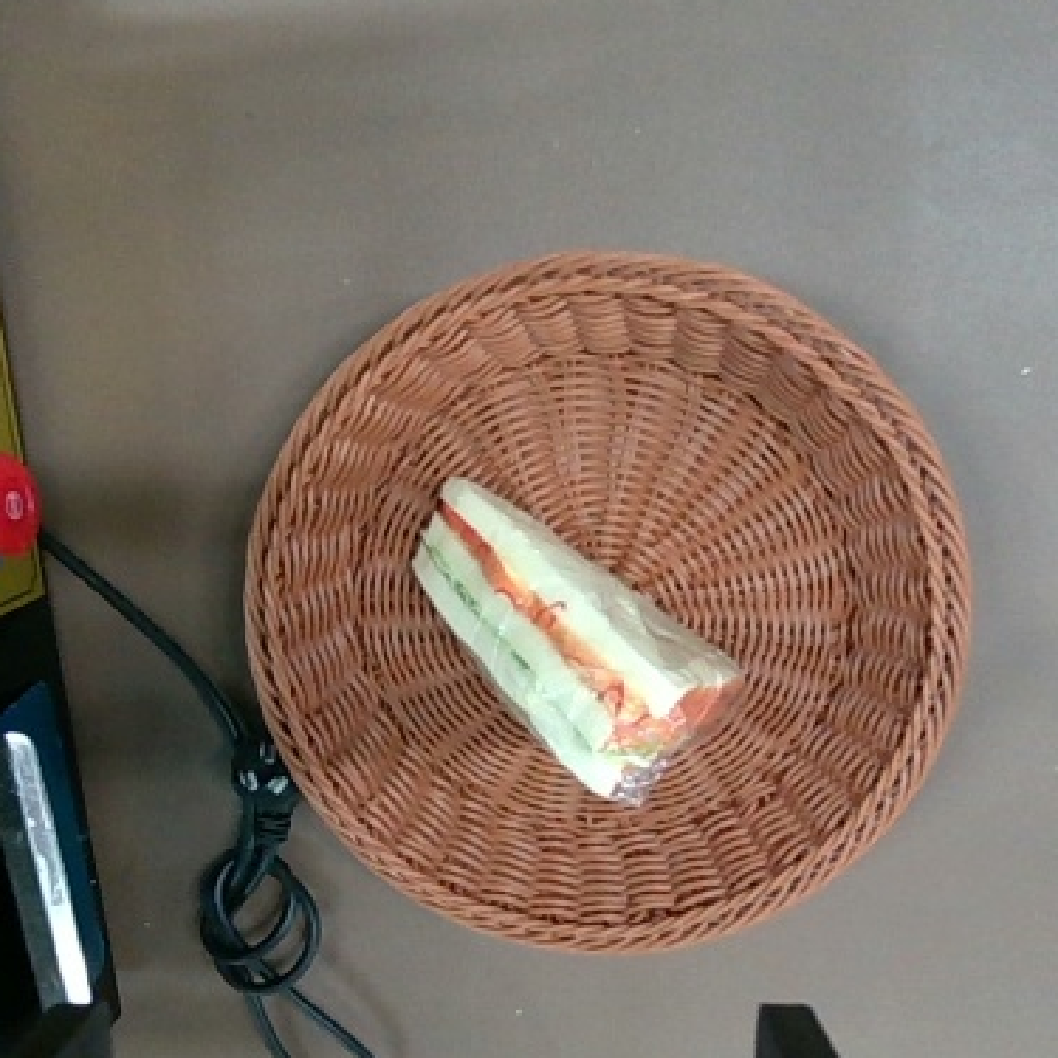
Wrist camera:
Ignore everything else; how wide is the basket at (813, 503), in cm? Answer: The basket at (813, 503) has a width of 29 cm.
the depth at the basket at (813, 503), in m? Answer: Along the camera's viewing axis, the basket at (813, 503) is 0.47 m out.
